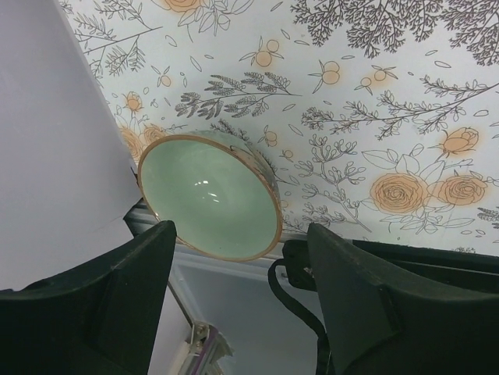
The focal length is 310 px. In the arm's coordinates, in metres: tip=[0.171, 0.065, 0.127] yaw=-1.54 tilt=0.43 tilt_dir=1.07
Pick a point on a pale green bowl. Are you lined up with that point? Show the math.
Pale green bowl: at (205, 181)
Going straight down, the gripper lands at: (298, 127)
Gap right in the image ≈ -0.069 m
Gap up in the image ≈ -0.051 m
Image right, in the arm's axes = (cos(yaw), sin(yaw)) = (cos(-1.54), sin(-1.54)) = (0.031, -1.000)
Image up, in the arm's axes = (-sin(yaw), cos(yaw)) = (1.000, 0.031)
Move = gap right × image right + gap up × image up = -0.069 × (0.031, -1.000) + (-0.051) × (1.000, 0.031) = (-0.053, 0.067) m
New position = tip + move = (0.171, 0.065) + (-0.053, 0.067) = (0.118, 0.132) m
Length of the move = √((-0.053)² + 0.067²) = 0.085 m
Lined up (within 0.02 m)? 0.085 ≥ 0.02, so no
